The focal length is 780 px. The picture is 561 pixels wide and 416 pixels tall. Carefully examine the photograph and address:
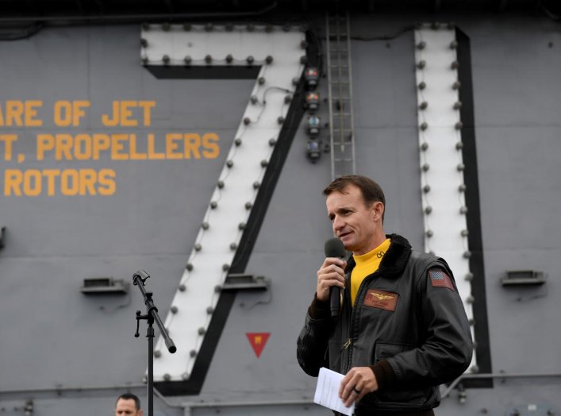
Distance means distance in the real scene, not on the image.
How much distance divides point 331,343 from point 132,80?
575 cm

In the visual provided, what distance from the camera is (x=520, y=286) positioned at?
25.9ft

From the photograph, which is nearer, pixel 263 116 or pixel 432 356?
pixel 432 356

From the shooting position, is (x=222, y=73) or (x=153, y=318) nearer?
(x=153, y=318)

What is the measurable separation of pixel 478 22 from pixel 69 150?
460 cm

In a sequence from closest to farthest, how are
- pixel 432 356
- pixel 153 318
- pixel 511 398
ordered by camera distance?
pixel 432 356, pixel 153 318, pixel 511 398

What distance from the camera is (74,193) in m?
7.98

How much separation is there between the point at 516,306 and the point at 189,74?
4.15 m

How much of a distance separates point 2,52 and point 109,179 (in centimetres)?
182

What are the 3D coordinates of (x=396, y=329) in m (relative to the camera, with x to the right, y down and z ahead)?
(0.43, 0.46, 2.93)

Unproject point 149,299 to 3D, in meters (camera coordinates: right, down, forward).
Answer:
(-0.77, 0.54, 4.59)

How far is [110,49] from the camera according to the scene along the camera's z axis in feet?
27.4

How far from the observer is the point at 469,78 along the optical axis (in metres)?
8.41

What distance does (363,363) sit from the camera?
9.59 ft

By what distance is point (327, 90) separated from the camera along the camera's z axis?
8.29m

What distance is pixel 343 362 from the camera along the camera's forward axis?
3.02 m

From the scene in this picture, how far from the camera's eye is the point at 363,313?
9.75 ft

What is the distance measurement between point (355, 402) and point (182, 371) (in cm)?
507

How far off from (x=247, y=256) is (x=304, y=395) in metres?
1.48

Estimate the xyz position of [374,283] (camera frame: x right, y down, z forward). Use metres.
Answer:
(0.37, 0.29, 3.02)

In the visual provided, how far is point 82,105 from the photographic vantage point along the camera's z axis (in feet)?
26.9

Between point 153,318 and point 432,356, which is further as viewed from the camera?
point 153,318

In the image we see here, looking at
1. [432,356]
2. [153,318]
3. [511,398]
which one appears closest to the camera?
[432,356]
